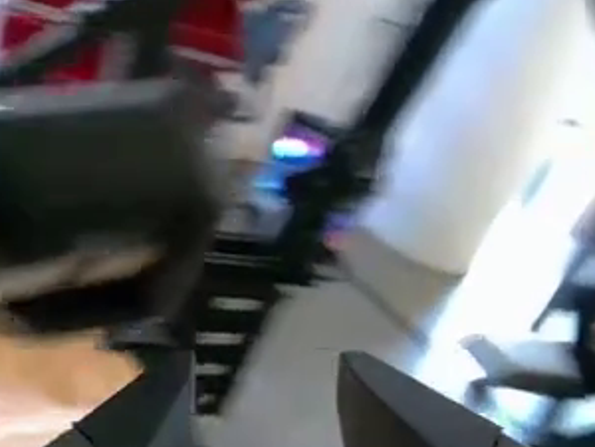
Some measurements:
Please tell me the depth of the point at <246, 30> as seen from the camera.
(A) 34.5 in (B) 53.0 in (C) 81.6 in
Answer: C
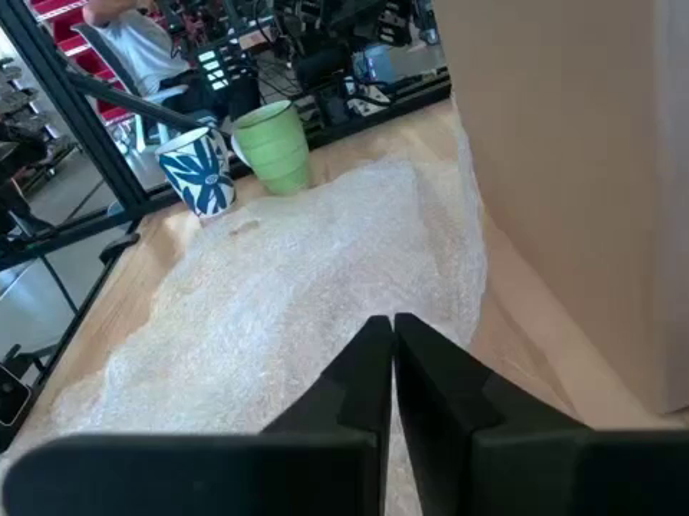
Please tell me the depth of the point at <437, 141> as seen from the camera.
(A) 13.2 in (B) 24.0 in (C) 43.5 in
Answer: B
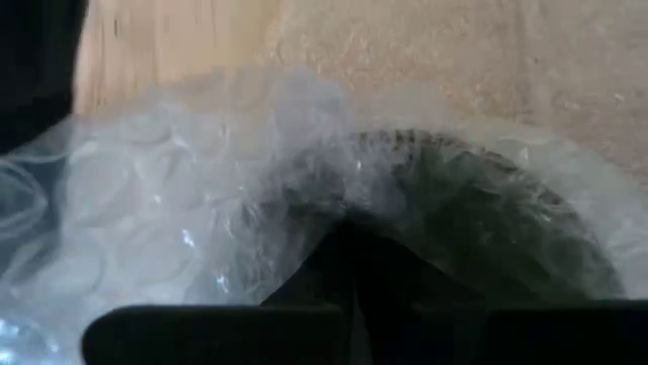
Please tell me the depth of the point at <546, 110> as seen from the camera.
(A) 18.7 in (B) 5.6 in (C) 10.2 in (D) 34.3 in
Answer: B
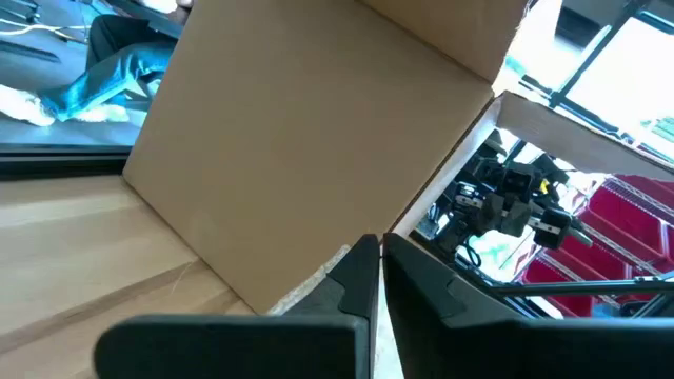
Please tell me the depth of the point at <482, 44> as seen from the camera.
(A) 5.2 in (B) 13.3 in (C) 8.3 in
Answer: C
